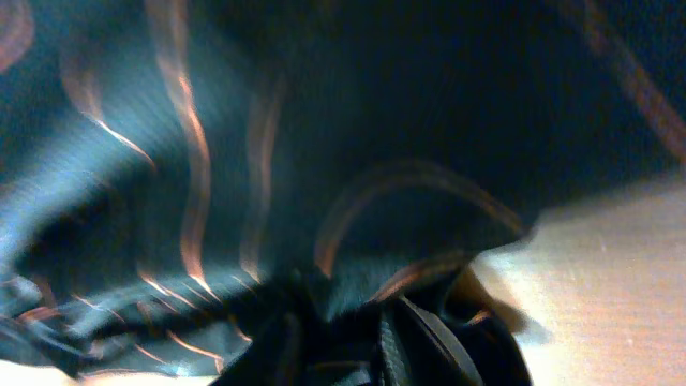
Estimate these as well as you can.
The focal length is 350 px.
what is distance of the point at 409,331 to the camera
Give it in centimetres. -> 6.9 centimetres
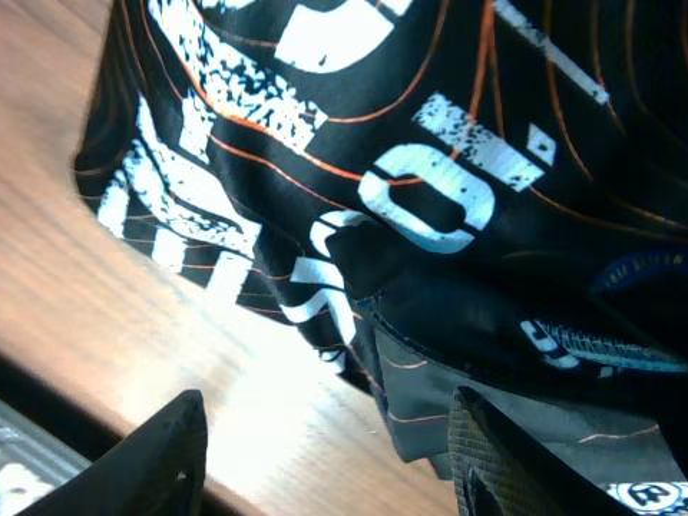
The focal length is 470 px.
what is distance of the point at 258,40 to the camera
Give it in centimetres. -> 8.5 centimetres
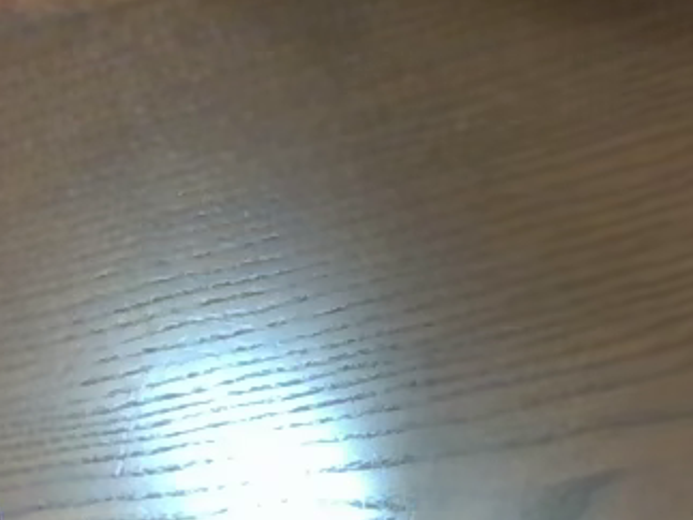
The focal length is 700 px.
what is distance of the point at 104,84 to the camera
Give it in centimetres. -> 20.6 centimetres
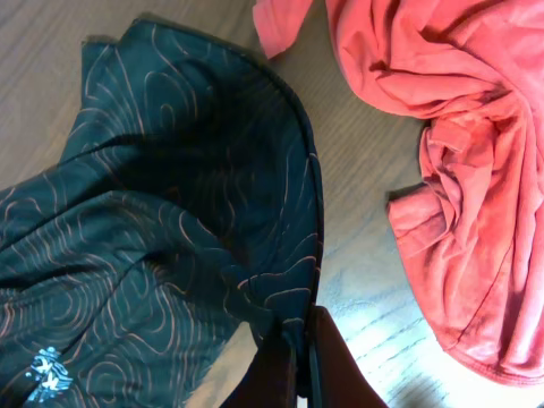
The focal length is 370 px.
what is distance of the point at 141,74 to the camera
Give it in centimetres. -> 34.3 centimetres
